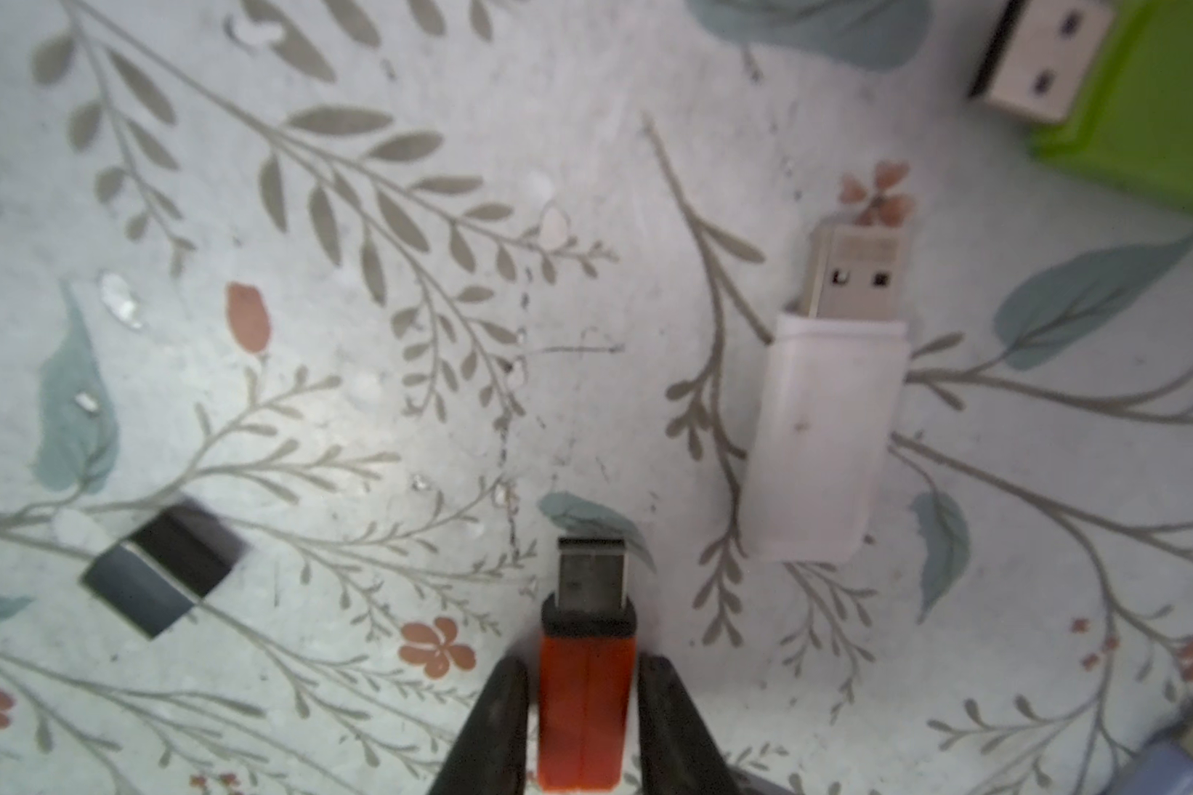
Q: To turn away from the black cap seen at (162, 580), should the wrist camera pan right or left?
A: Right
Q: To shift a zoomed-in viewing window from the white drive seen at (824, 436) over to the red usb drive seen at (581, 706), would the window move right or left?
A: Left
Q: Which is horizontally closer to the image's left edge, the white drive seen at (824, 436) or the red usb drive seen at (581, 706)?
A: The red usb drive
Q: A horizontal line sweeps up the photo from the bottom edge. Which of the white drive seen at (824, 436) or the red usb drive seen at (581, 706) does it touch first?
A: The red usb drive
